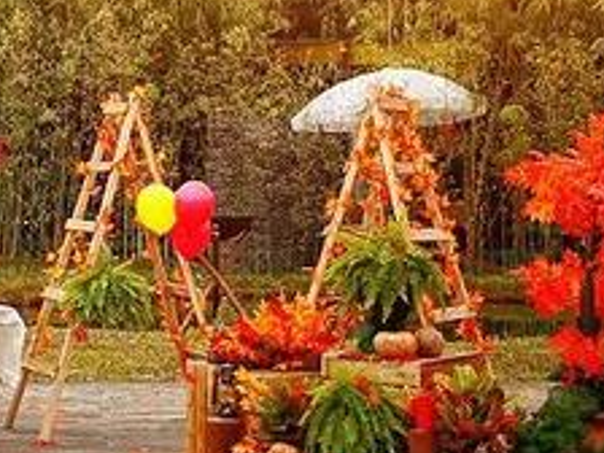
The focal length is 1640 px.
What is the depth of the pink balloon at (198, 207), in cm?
716.4
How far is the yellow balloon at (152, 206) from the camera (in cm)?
712.9
